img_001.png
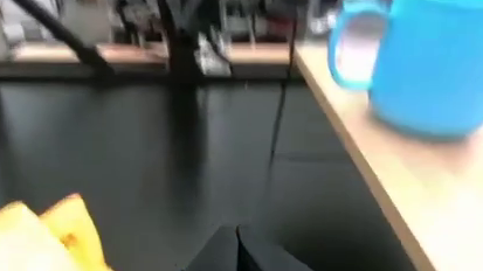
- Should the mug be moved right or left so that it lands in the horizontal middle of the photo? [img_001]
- Left
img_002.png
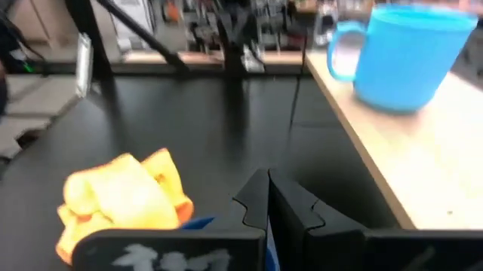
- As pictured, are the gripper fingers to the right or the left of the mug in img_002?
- Left
